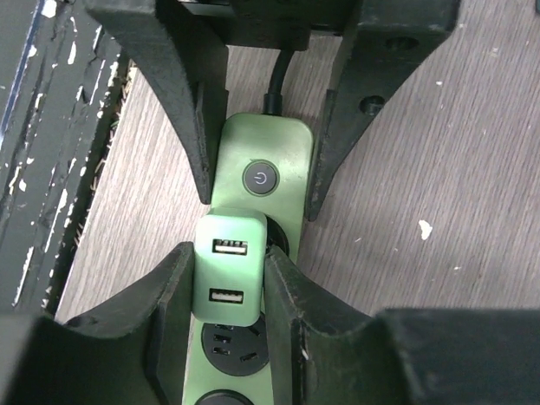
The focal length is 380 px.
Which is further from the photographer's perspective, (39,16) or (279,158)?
(39,16)

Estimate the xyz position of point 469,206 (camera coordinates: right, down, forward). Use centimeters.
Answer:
(11.0, 0.2, 21.8)

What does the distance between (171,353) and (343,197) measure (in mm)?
152

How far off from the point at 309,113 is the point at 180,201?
0.301 ft

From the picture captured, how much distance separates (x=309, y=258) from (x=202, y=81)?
12.0cm

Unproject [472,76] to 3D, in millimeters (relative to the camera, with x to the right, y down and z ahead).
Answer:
(113, -70, 220)

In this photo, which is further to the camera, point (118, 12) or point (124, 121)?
point (124, 121)

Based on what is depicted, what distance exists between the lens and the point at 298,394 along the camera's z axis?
0.07m

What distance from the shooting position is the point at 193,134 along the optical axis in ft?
0.50

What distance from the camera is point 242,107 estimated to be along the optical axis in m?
0.22

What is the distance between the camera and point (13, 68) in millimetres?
221

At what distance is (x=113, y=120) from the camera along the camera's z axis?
223 mm

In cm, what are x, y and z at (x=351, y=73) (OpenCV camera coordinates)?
(2.4, -3.8, 11.3)

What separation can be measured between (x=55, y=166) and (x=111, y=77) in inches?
2.57

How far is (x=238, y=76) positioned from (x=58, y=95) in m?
0.11

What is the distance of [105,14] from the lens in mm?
96

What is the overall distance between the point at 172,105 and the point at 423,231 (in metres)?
0.15

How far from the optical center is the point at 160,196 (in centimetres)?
22.1

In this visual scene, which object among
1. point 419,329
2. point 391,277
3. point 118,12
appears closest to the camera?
point 419,329

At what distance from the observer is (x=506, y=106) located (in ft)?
0.72

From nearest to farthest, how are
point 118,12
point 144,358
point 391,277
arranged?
1. point 144,358
2. point 118,12
3. point 391,277

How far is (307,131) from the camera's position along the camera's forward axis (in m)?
0.18
